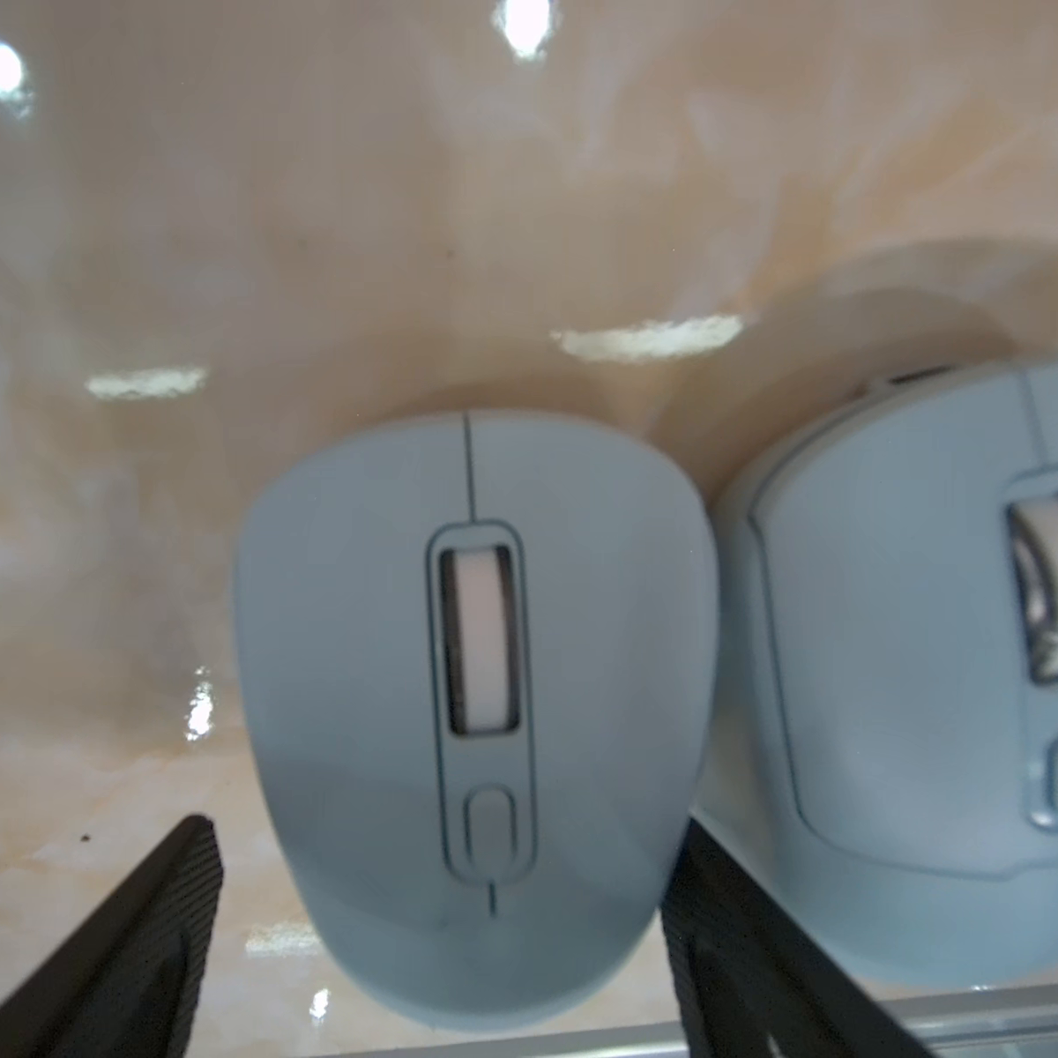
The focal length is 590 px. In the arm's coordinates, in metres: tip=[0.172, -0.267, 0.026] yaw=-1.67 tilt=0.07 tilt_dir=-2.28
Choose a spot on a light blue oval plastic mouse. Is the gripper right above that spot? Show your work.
Light blue oval plastic mouse: pixel (992, 548)
Where the gripper would land: (442, 852)
Error right in the image: about 0.061 m
Error up in the image: about 0.055 m
Image right, in the arm's axes = (cos(yaw), sin(yaw)) = (cos(-1.67), sin(-1.67)) = (-0.099, -0.995)
Image up, in the arm's axes = (-sin(yaw), cos(yaw)) = (0.995, -0.099)
Move = error right * image right + error up * image up = 0.061 * (-0.099, -0.995) + 0.055 * (0.995, -0.099) = (0.049, -0.066) m
New position = tip + move = (0.172, -0.267) + (0.049, -0.066) = (0.221, -0.333) m
Length of the move = sqrt(0.049^2 + (-0.066)^2) = 0.082 m
Lined up (within 0.02 m)? 0.082 >= 0.02, so no
